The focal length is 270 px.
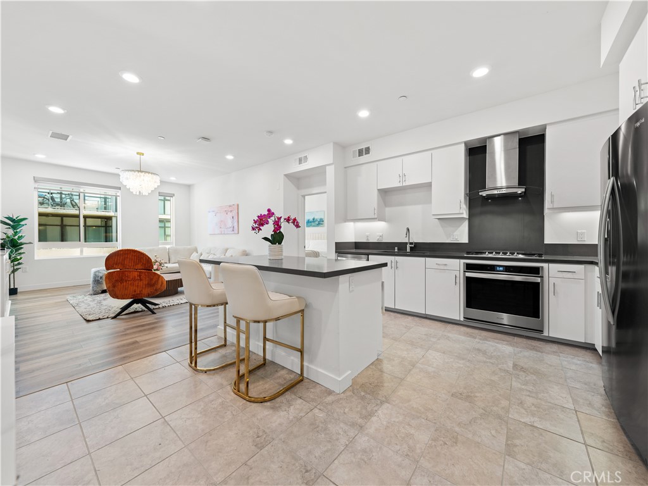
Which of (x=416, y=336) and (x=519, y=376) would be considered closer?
(x=519, y=376)

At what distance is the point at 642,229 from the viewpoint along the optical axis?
1366 mm

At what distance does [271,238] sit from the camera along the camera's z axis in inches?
109

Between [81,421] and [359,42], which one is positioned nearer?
[81,421]

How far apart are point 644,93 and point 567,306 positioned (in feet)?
6.61

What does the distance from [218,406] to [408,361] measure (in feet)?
5.41

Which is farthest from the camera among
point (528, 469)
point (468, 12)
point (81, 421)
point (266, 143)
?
point (266, 143)

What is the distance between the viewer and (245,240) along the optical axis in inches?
257

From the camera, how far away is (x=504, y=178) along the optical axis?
3422 millimetres

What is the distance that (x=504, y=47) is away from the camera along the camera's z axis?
240 centimetres

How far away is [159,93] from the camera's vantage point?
3.13 metres

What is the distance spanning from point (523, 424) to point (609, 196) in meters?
1.53

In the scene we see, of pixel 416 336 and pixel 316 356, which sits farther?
pixel 416 336

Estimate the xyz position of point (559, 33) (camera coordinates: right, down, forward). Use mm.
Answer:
(1952, -1737, 2236)

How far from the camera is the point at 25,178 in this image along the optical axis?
5707mm

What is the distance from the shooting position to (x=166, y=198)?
8102 mm

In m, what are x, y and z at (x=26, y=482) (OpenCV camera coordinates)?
(-1.41, 1.13, 1.28)

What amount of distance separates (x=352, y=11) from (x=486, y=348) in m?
3.28

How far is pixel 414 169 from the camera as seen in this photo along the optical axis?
4156 millimetres

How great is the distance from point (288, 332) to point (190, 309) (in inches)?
36.9

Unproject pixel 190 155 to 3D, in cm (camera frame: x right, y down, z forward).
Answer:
(-273, -178, 554)

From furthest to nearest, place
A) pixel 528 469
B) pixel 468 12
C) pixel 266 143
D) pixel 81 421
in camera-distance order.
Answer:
pixel 266 143 > pixel 468 12 > pixel 81 421 > pixel 528 469

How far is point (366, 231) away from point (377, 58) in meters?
2.94
